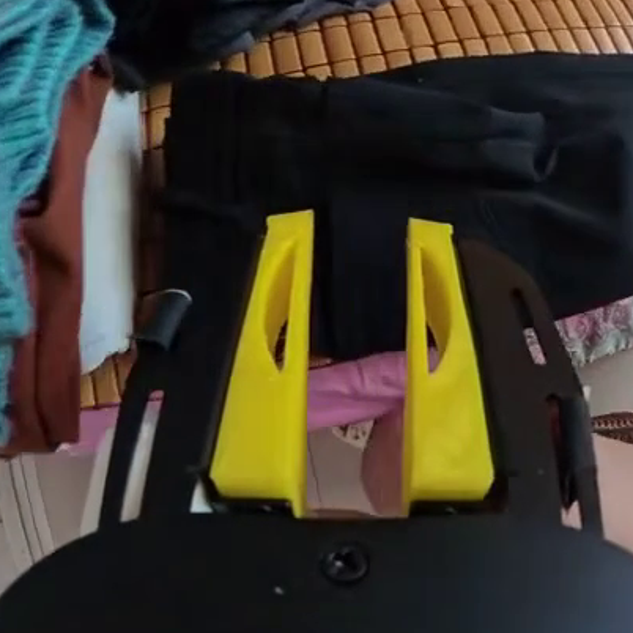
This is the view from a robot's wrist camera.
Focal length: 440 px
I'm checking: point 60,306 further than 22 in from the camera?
No
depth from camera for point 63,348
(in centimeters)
Approximately 22.3 cm
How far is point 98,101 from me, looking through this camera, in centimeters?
Approximately 26.4 cm
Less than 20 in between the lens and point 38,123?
Yes
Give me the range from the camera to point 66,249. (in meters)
Approximately 0.219 m
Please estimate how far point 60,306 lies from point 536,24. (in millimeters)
Approximately 472 mm
